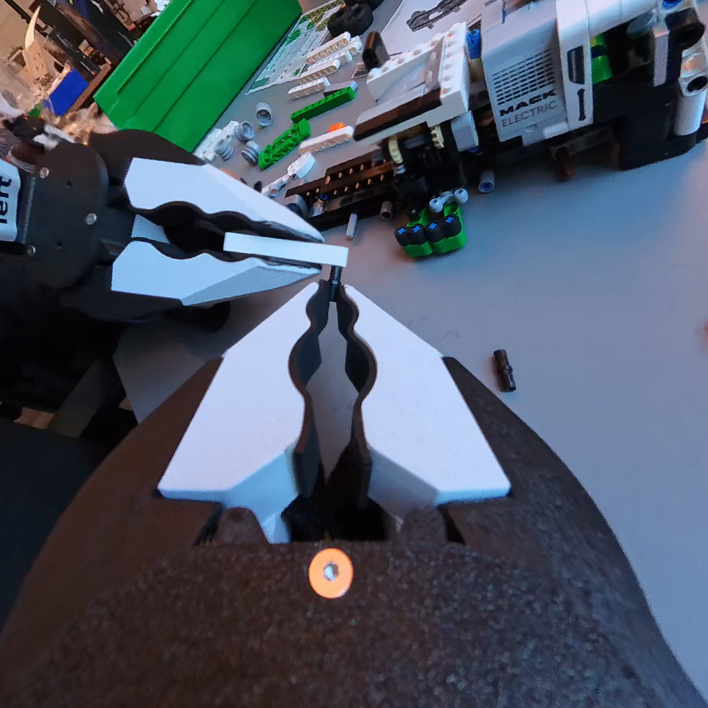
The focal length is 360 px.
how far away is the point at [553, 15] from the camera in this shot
Close to 11.5 cm.
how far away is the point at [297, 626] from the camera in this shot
Close to 4.7 cm.
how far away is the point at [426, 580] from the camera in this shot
Close to 5.2 cm.
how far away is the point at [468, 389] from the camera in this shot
Close to 8.7 cm.
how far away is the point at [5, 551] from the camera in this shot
Close to 18.9 cm.
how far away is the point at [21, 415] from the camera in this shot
Close to 53.6 cm.
